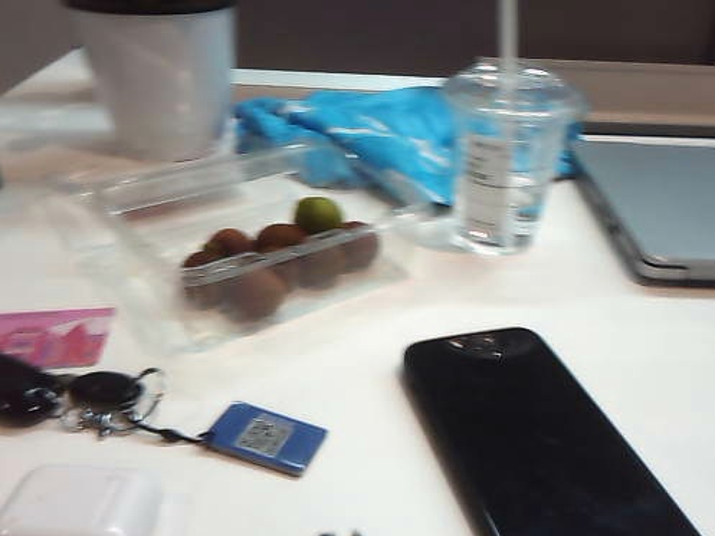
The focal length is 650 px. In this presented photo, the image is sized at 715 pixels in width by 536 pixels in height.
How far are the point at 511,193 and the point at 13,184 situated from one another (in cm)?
39.0

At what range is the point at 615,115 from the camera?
0.752 m

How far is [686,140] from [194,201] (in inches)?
19.95

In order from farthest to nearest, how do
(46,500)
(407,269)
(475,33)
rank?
(475,33) > (407,269) > (46,500)

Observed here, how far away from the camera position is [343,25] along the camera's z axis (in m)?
0.776

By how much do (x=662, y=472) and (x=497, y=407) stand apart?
79 mm

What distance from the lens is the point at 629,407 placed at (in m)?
0.322

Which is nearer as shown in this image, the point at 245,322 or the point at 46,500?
the point at 46,500

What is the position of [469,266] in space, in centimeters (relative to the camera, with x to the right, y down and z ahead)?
(7.7, -0.1, 44.3)

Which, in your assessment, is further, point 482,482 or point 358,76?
point 358,76

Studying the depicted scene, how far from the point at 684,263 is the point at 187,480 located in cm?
32.6

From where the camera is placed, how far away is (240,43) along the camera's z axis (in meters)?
0.791

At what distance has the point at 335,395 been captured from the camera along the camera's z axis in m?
0.328

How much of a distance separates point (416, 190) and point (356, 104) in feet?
0.543

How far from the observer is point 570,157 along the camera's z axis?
58.3 centimetres

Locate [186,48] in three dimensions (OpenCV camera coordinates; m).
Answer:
(-0.133, -0.172, 0.535)

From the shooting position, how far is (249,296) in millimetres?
356

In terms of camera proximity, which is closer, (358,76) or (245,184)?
(245,184)

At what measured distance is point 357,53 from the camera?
2.598 feet

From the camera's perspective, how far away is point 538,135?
40.5 cm

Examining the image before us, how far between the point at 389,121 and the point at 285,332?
0.933 feet

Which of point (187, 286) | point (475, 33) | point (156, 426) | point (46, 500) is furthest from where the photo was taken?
point (475, 33)

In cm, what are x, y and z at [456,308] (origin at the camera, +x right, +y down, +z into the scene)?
(6.1, 2.5, 39.8)
